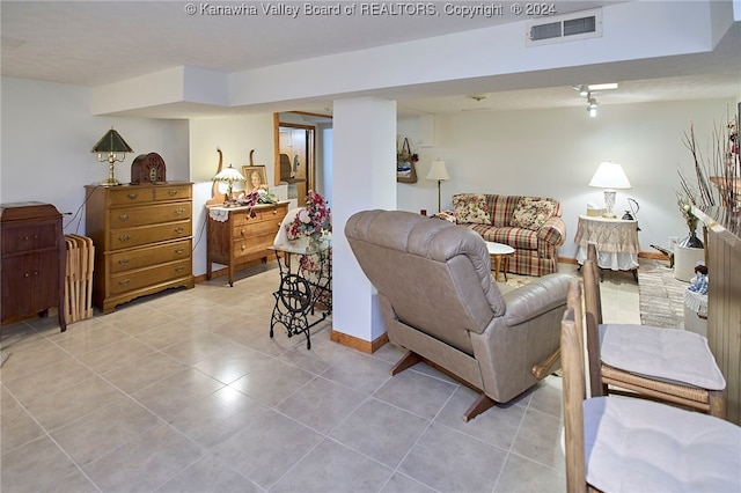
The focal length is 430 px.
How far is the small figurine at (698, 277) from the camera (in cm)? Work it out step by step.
Endpoints: (701, 264), (701, 294)
Physical size ~ 19.0 cm
Size in the image = 294 - 264 = 30 px
Depth = focal length * physical size / size in the image = 430 * 19.0 / 30 = 272.3 cm
